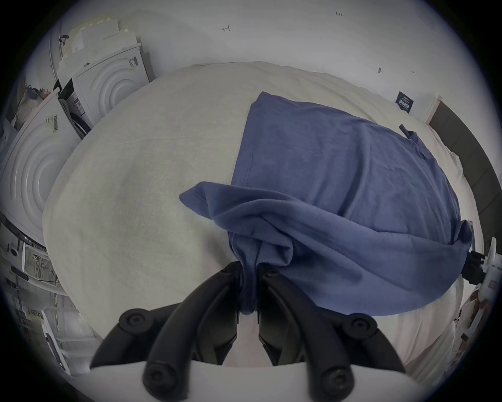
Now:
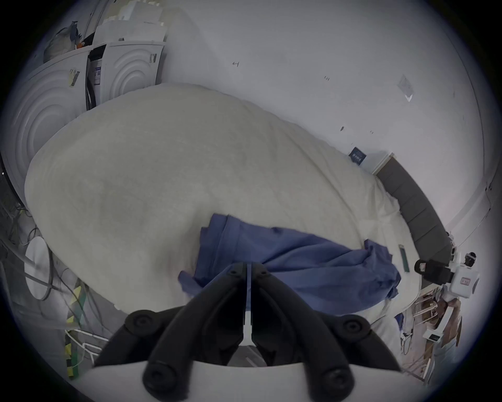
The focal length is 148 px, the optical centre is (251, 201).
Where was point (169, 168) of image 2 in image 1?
[139, 192]
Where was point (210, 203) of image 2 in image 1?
[200, 250]
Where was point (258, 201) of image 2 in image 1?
hidden
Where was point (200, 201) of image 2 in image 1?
[181, 249]
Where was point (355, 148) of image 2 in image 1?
[400, 93]
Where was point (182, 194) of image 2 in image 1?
[154, 238]
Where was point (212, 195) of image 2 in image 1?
[202, 231]
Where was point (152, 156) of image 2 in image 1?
[122, 178]
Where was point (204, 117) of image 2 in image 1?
[197, 94]
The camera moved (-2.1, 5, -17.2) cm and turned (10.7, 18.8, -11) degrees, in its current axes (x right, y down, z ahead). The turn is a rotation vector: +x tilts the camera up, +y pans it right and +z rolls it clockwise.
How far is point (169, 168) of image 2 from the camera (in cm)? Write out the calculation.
Same point in image 1: (139, 192)
Lens distortion: too large to triangulate
Depth by eye ~ 28.1 cm
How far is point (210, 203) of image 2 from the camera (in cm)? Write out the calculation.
Same point in image 1: (200, 250)
Lens distortion: small
Corrected for the turn = (200, 250) rotated by (-10.7, -18.8, 11) degrees = (112, 278)
Disparity in x = 112 - 210 = -98 px
Pixels from centre = 112 - 251 = -139 px
Depth = (focal length * move right - pixels from centre * move ahead) / disparity = (148 * (-2.1) - (-139) * (-17.2)) / (-98) = (-310.8 - 2390.8) / (-98) = -2701.6 / (-98) = 27.6 cm
